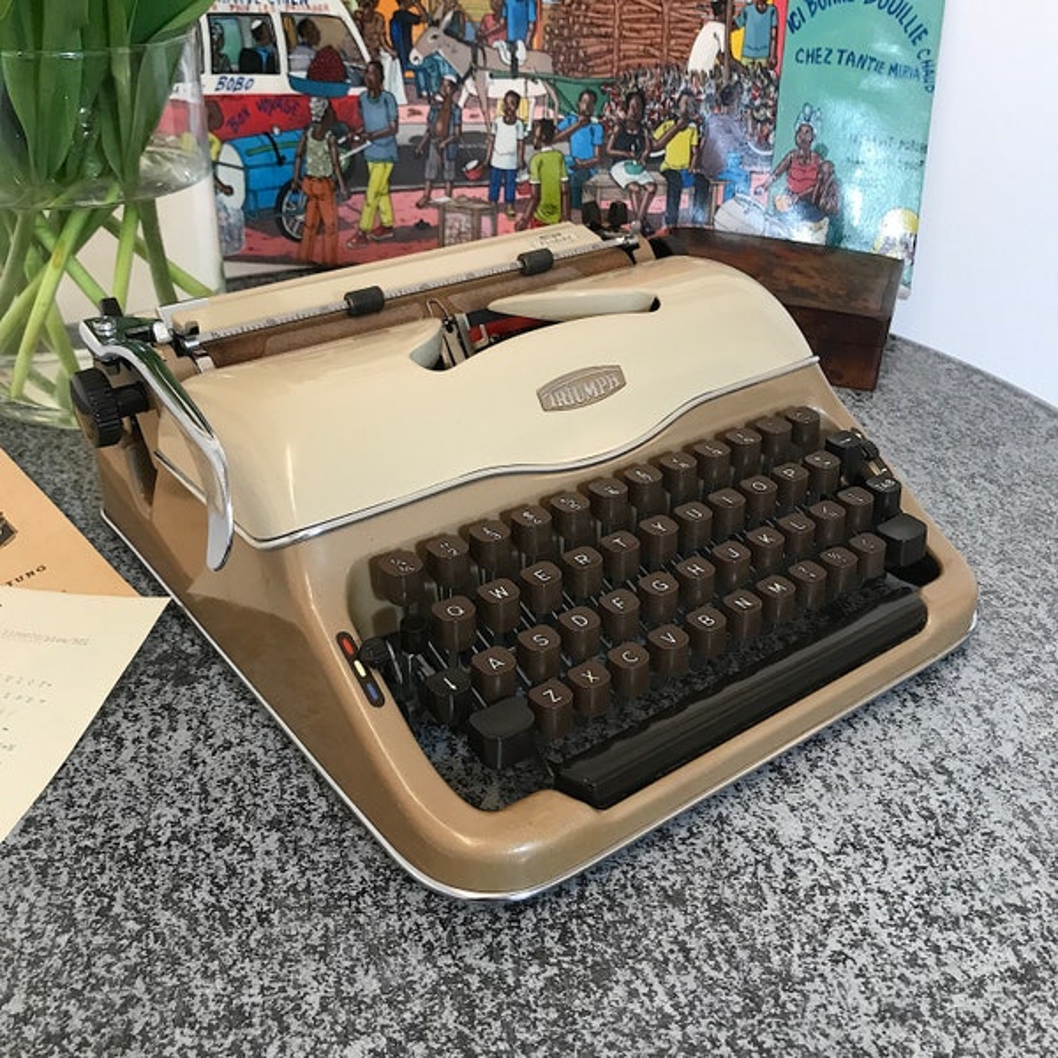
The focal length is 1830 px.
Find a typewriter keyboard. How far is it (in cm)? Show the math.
Pixel: (651, 609)
Edge pixels: (397, 699), (916, 519)
Apparent size = sqrt((916 - 397)**2 + (699 - 519)**2) = 549 px
True size ~ 22.6 cm
Distance = focal length * true size / apparent size = 1830 * 22.6 / 549 = 75.3 cm
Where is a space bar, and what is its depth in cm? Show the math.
Pixel: (734, 706)
Edge pixels: (561, 790), (924, 607)
Apparent size = sqrt((924 - 561)**2 + (790 - 607)**2) = 407 px
True size ~ 16.2 cm
Distance = focal length * true size / apparent size = 1830 * 16.2 / 407 = 72.8 cm
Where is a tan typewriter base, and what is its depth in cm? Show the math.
Pixel: (381, 745)
Edge pixels: (198, 625), (953, 646)
Apparent size = sqrt((953 - 198)**2 + (646 - 625)**2) = 755 px
True size ~ 30.0 cm
Distance = focal length * true size / apparent size = 1830 * 30.0 / 755 = 72.7 cm
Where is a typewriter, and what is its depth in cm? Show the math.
Pixel: (517, 535)
Edge pixels: (87, 429), (954, 640)
Apparent size = sqrt((954 - 87)**2 + (640 - 429)**2) = 892 px
True size ~ 37.4 cm
Distance = focal length * true size / apparent size = 1830 * 37.4 / 892 = 76.7 cm
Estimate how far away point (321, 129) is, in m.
1.089
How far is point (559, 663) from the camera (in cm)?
72.1
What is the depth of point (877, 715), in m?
0.776
